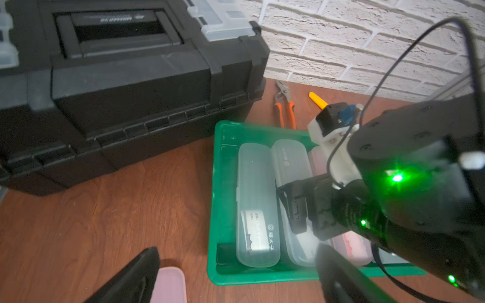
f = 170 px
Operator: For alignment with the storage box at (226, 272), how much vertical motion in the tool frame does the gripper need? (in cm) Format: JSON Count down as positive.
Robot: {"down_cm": 15.5}
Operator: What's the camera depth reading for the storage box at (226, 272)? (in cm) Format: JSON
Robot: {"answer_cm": 23.8}
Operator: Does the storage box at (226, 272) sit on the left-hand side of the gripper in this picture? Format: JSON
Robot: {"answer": true}
